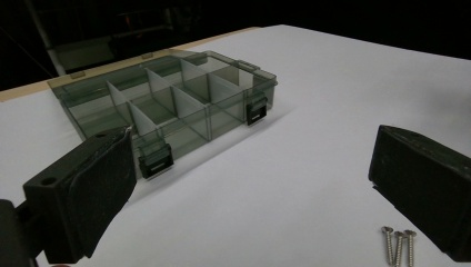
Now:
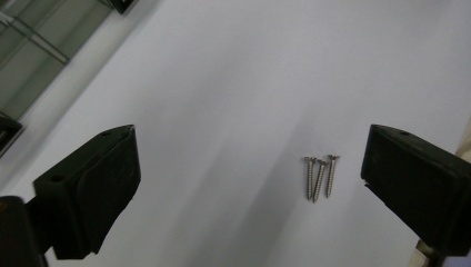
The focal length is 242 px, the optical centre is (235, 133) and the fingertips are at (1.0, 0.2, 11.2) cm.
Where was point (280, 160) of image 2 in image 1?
[354, 227]
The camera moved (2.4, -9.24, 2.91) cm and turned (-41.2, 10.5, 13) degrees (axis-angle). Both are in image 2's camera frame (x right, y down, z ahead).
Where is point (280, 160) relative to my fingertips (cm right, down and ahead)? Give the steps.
Match in image 1: (354, 227)
Lens distortion: small
With the camera's turn undone = (354, 227) rotated by (41.2, -10.5, -13) degrees = (301, 22)
Disparity in y = 22 - 160 = -138 px
Pixels from centre = 22 - 133 = -111 px
Depth = (focal length * move down - pixels from centre * move ahead) / disparity = (242 * (-9.24) - (-111) * 2.91) / (-138) = (-2236.08 - (-323.01)) / (-138) = -1913.07 / (-138) = 13.9 cm
Right of the camera = (x - centre x) * depth / focal length = (280 - 235) * 13.9 / 242 = 2.6 cm
Down from the camera = (y - centre y) * depth / focal length = (160 - 133) * 13.9 / 242 = 1.6 cm
Offset = (right, down, depth) - fingertips = (2.6, 1.6, 13.9) - (1.0, 0.2, 11.2) = (1.6, 1.4, 2.7) cm
Between the fingers? no
